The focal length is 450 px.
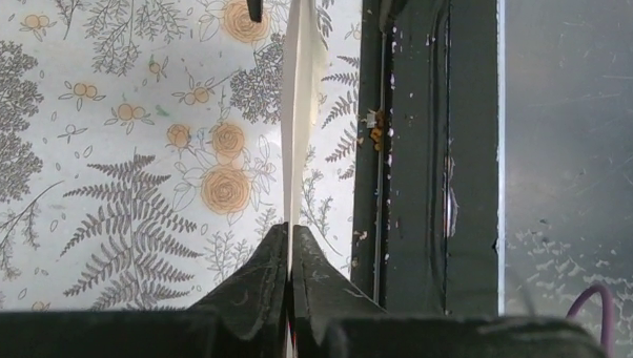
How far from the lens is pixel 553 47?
49.5 centimetres

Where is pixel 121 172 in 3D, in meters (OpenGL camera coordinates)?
(-0.150, 0.005, -0.340)

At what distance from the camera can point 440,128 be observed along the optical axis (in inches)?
17.26

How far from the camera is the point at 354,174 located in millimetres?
406

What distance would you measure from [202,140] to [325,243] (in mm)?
135

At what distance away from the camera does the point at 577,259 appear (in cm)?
47.7

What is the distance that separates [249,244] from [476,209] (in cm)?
22.2

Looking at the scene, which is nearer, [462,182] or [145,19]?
[145,19]

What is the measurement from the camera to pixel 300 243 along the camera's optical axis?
122 millimetres

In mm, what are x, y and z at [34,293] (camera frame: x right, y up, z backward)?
(-202, -82, -312)

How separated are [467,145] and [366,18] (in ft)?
0.516

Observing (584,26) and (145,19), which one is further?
(584,26)

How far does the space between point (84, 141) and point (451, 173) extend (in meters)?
0.320

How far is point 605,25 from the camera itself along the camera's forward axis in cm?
52.4

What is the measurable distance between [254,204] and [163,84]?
0.121 metres

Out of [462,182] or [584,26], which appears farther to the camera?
[584,26]

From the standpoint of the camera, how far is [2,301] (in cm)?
30.5

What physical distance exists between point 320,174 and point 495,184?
183 mm

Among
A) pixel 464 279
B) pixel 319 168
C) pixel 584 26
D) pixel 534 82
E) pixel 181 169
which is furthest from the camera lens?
pixel 584 26

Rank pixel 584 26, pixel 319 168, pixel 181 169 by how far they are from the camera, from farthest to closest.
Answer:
pixel 584 26, pixel 319 168, pixel 181 169

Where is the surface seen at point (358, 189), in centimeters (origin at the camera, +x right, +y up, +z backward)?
(3.7, -1.0, -41.1)

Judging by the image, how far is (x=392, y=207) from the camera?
1.358 ft

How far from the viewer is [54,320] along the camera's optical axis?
0.033 metres
